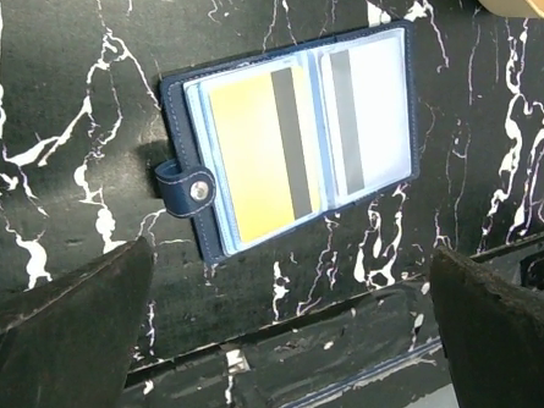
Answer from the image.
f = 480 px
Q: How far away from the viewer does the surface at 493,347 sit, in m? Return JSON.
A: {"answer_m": 0.098}
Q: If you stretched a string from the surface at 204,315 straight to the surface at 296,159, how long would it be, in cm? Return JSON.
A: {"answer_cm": 10.4}
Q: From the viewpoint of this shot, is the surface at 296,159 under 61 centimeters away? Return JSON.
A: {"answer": true}
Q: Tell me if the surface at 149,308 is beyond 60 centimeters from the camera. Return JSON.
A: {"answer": false}
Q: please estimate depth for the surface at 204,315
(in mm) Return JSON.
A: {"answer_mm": 280}
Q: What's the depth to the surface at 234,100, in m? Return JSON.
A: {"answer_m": 0.233}
